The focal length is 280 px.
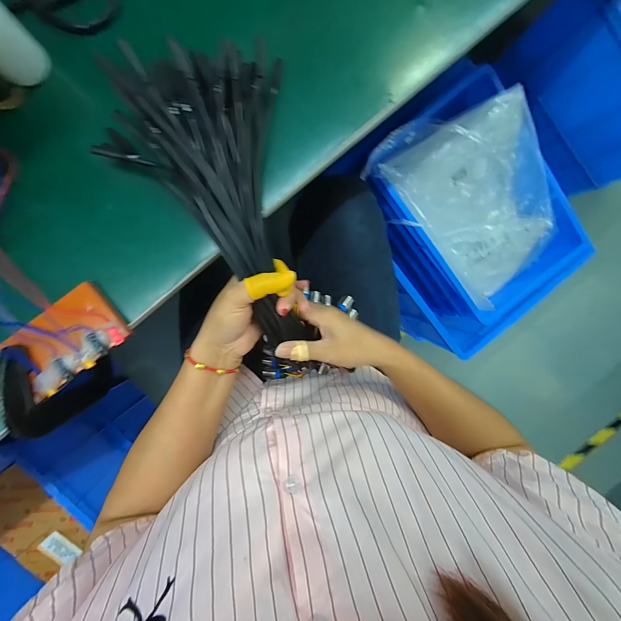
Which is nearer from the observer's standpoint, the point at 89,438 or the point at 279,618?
the point at 279,618

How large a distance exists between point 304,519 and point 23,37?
481 millimetres

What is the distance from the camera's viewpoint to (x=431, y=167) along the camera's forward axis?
1.850 ft

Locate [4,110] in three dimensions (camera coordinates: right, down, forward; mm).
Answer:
(-310, -203, 280)

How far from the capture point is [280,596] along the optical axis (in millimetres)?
173

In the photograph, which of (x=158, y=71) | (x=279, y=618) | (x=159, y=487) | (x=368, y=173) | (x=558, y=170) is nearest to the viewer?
(x=279, y=618)

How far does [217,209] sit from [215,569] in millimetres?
290

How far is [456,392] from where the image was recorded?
350 millimetres

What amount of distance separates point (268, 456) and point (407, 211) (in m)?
0.507

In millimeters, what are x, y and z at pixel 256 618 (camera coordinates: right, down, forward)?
(-33, 187, 168)

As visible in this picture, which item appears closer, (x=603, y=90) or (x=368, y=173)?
(x=368, y=173)

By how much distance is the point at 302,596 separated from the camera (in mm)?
166

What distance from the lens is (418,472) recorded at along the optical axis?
0.217 metres

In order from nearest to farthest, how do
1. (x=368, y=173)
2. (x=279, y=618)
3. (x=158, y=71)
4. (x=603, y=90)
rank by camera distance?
(x=279, y=618) → (x=158, y=71) → (x=368, y=173) → (x=603, y=90)

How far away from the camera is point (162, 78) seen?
9.93 inches

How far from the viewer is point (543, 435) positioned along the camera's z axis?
1167 millimetres

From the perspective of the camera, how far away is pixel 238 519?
20.5 centimetres

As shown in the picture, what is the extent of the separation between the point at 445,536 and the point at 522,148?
0.679 metres

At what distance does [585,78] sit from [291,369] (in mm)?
1019

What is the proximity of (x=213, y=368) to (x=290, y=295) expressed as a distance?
122mm

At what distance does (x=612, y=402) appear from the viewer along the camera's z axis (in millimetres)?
1073

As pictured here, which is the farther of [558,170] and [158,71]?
[558,170]

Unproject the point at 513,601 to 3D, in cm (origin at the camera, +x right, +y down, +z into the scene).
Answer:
(11.3, 16.1, 15.3)
